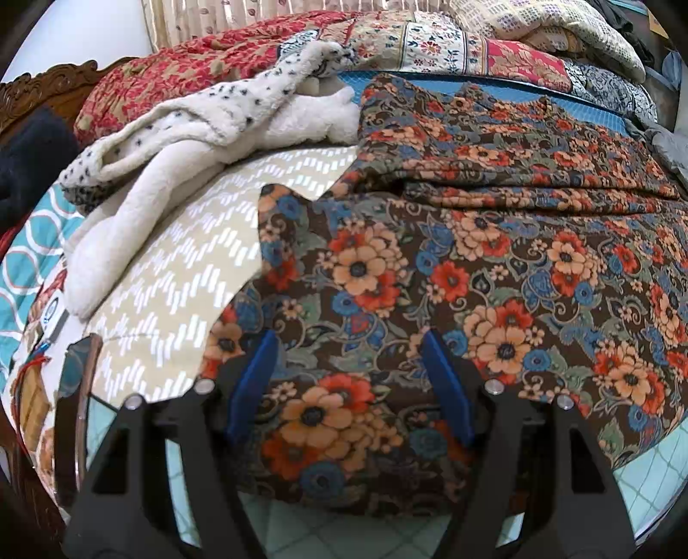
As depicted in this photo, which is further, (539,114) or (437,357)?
(539,114)

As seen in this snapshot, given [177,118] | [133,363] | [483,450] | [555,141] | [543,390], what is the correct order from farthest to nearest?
1. [177,118]
2. [555,141]
3. [133,363]
4. [543,390]
5. [483,450]

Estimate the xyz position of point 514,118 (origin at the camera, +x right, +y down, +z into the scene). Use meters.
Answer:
(0.190, -0.180, 0.218)

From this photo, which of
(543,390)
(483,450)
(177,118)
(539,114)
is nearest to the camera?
(483,450)

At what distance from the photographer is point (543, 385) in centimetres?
7.8

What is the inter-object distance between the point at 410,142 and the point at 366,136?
37 millimetres

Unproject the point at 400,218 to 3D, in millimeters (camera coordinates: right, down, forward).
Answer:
(29, -30, 137)

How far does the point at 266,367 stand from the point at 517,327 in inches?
4.19

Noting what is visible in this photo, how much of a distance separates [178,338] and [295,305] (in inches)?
2.89

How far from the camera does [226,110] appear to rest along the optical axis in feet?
0.710

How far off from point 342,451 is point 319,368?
34mm

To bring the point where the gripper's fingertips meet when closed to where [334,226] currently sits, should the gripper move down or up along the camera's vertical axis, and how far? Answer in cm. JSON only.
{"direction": "up", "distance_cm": 6.0}

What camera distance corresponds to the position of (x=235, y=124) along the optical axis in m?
0.220

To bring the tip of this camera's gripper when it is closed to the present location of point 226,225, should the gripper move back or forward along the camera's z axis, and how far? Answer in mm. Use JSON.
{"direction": "forward", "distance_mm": 46}

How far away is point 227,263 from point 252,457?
0.368 feet

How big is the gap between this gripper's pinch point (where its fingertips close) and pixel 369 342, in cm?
2.8

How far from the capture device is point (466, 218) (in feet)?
0.464

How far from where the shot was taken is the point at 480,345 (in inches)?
3.80

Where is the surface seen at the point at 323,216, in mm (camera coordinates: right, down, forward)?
(-12, -31, 139)

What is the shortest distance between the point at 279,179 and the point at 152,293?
0.138m

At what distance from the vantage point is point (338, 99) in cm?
24.5

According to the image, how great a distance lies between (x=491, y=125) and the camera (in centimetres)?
21.4

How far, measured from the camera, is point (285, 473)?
0.071 m

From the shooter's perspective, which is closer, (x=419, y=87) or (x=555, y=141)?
(x=555, y=141)

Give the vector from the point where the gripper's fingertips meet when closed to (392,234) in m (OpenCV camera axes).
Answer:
(0.023, -0.055, 0.001)

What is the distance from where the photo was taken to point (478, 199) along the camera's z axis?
150 millimetres
